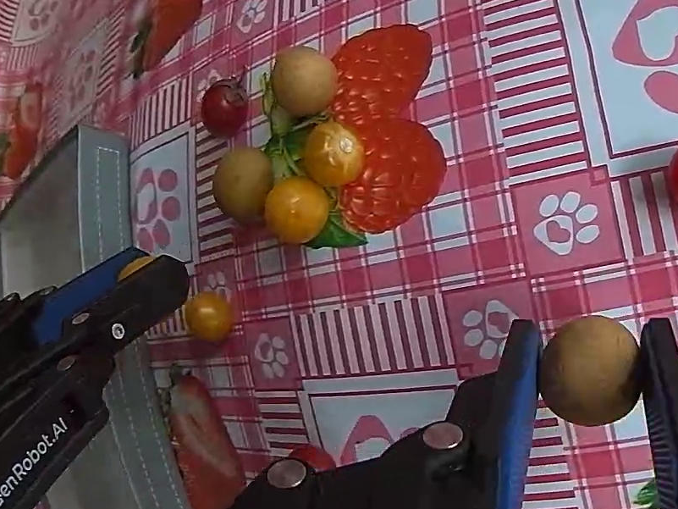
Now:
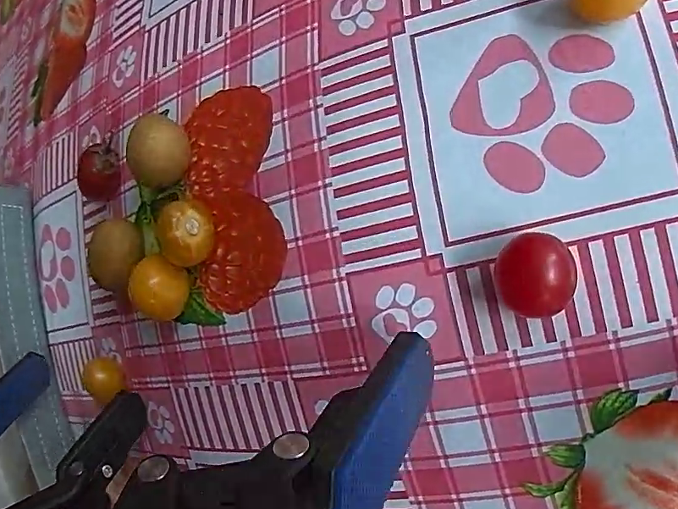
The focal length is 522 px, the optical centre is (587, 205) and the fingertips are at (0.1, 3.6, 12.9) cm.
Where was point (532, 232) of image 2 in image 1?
out of view
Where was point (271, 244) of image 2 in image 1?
[428, 163]
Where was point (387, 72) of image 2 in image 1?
[550, 12]
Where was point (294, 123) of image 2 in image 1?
[455, 55]
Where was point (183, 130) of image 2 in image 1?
[331, 63]
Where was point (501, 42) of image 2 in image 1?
out of view
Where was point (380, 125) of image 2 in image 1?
[545, 56]
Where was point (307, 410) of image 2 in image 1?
[454, 323]
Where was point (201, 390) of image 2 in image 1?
[329, 314]
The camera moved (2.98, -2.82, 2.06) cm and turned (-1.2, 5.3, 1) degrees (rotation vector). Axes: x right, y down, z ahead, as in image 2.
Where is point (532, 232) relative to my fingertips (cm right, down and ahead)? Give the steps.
Same point in image 1: out of view, so can't triangulate
Depth: about 11.9 cm
Right of the camera = (x - centre x) * depth / focal length = (532 - 587) * 11.9 / 522 = -1.3 cm
Down from the camera = (y - centre y) * depth / focal length = (232 - 205) * 11.9 / 522 = 0.6 cm
From the fingertips = (right, down, depth) - fingertips = (-1.3, 0.6, 11.9) - (0.1, 3.6, 12.9) = (-1.4, -3.0, -1.0) cm
If I closed now, would that point be between the fingertips? no
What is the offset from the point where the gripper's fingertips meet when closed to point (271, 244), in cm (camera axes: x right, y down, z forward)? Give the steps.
Same point in image 1: (428, 163)
Lens distortion: too large to triangulate
Depth: about 13.9 cm
Right of the camera: about -9.7 cm
Down from the camera: about 1.2 cm
From the fingertips = (right, down, depth) - fingertips = (-9.7, 1.2, 13.9) - (0.1, 3.6, 12.9) = (-9.8, -2.4, 1.0) cm
If I closed now, would that point be between the fingertips? no
